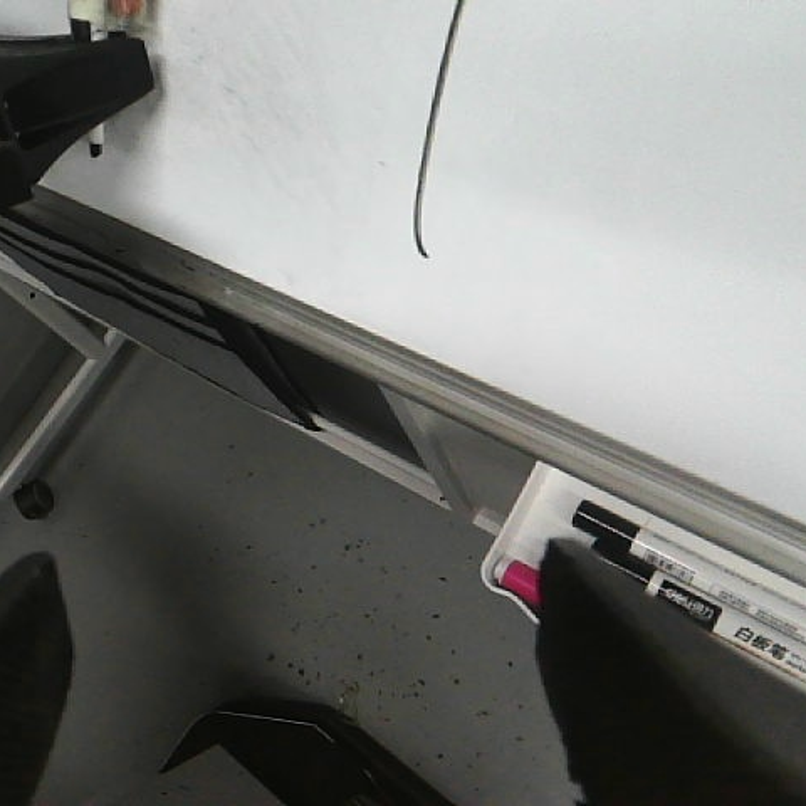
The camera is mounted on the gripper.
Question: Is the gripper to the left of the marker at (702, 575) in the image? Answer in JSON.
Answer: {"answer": true}

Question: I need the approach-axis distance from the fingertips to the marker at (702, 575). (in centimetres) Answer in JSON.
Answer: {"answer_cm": 23.8}

